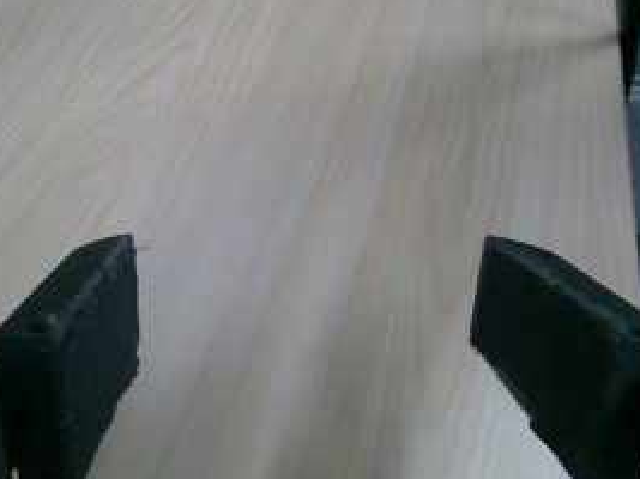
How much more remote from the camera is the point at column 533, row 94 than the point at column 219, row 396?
10.0 centimeters.
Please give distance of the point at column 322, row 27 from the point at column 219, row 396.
23.2 centimeters.
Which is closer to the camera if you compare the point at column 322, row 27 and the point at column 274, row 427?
The point at column 274, row 427.
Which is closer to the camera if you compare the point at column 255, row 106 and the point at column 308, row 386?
The point at column 308, row 386.
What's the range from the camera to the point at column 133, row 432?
17.2 centimeters.
